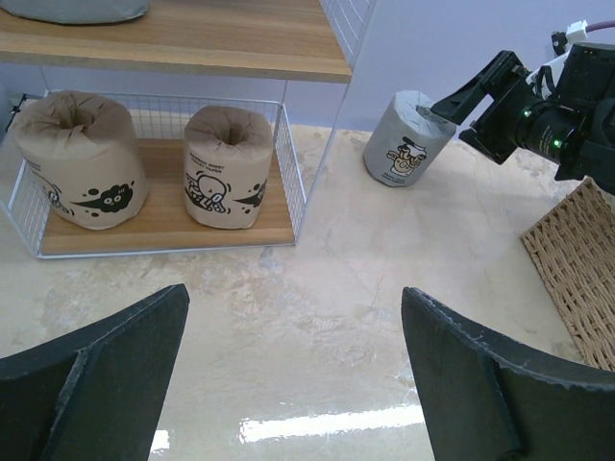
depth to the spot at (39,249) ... 16.1 inches
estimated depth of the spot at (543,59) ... 24.7 inches
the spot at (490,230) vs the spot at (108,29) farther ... the spot at (490,230)
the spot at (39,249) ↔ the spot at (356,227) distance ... 15.3 inches
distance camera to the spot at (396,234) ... 21.7 inches
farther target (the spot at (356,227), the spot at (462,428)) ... the spot at (356,227)
